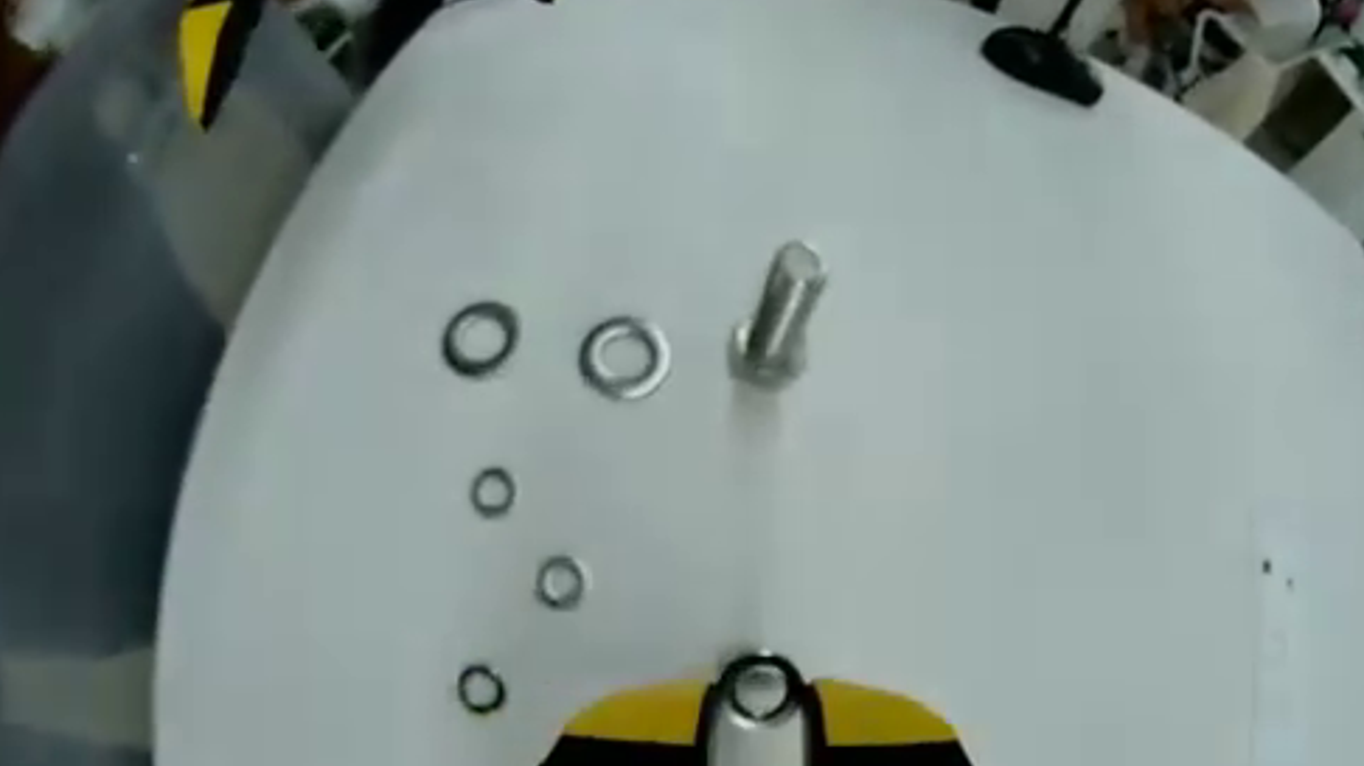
Q1. Before I do anything, I need to know how wide the small washer seen at [604, 380] is. Tell me briefly.
A1. Somewhere near 1.4 inches.

